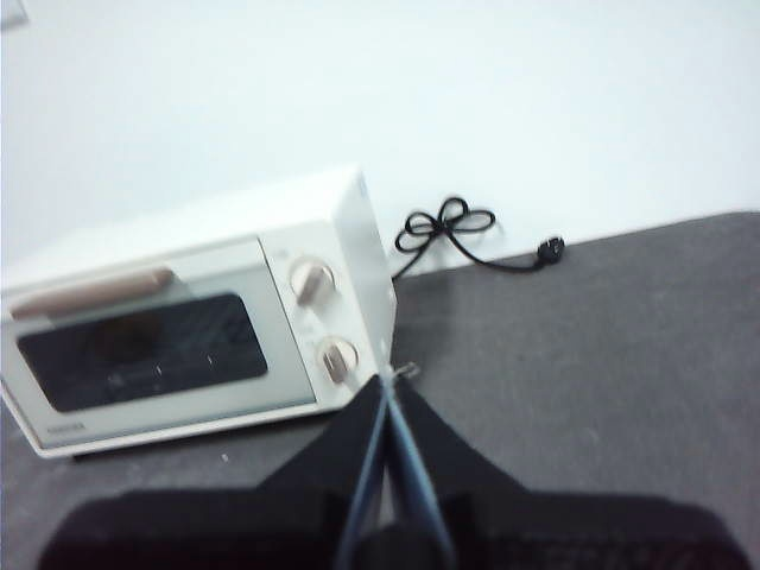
- side shift to align with the handle: Left by 25cm.
- depth of the handle: 44cm.
